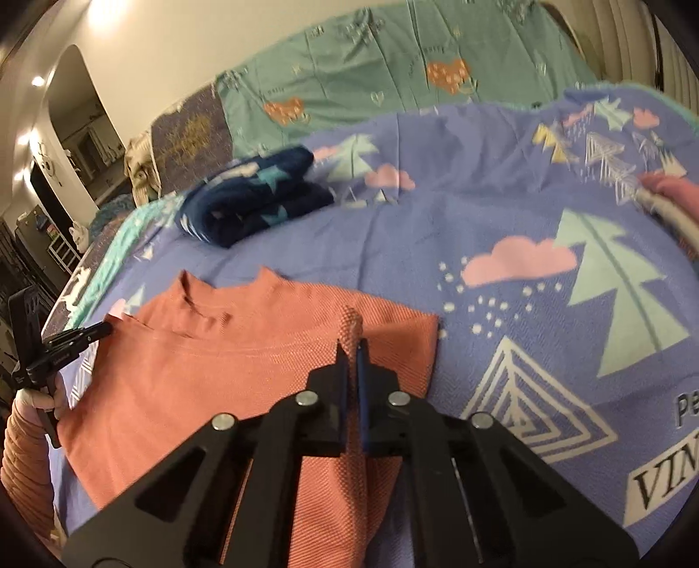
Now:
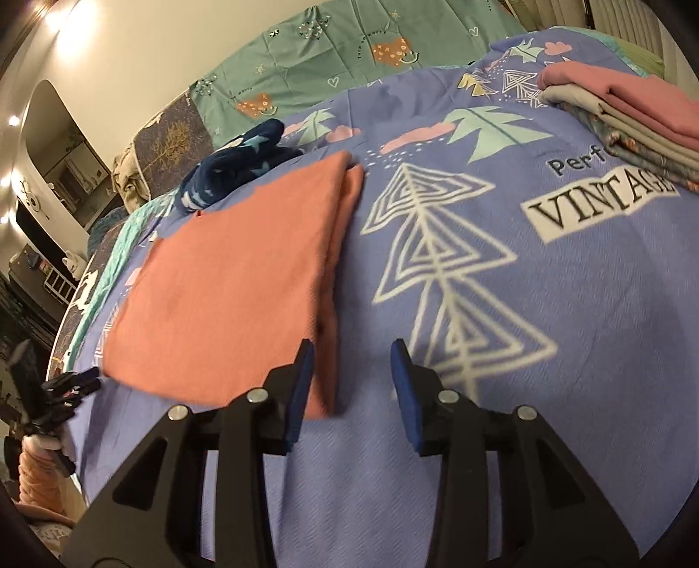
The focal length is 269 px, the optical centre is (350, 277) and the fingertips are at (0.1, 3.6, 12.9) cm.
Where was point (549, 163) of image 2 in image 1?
[677, 401]
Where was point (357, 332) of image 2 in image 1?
out of view
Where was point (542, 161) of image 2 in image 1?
[673, 396]
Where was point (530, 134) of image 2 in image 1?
[669, 326]
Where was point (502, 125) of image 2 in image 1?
[638, 288]
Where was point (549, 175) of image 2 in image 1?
[670, 424]
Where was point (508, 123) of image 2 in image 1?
[644, 287]
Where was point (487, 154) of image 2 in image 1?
[622, 364]
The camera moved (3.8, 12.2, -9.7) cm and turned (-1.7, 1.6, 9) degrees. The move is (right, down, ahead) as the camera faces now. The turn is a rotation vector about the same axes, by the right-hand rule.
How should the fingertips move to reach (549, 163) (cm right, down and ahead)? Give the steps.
Same point in image 1: (677, 401)
Lens distortion: too large to triangulate
Estimated depth ≈ 14.5 cm
Right of the camera ≈ 14.8 cm
Down from the camera ≈ -8.4 cm
Offset = (right, down, depth) - fingertips = (14.8, -8.4, 14.5) - (0.1, 3.6, 12.9) = (14.7, -12.0, 1.6) cm
Between the fingers? no
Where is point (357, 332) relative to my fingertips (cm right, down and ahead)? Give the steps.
Same point in image 1: out of view, so can't triangulate
Estimated depth ≈ 15.7 cm
Right of the camera = (x - centre x) · depth / focal length = (357 - 350) · 15.7 / 269 = 0.4 cm
Down from the camera = (y - centre y) · depth / focal length = (332 - 277) · 15.7 / 269 = 3.2 cm
Offset = (right, down, depth) - fingertips = (0.4, 3.2, 15.7) - (0.1, 3.6, 12.9) = (0.3, -0.4, 2.8) cm
Between the fingers? no
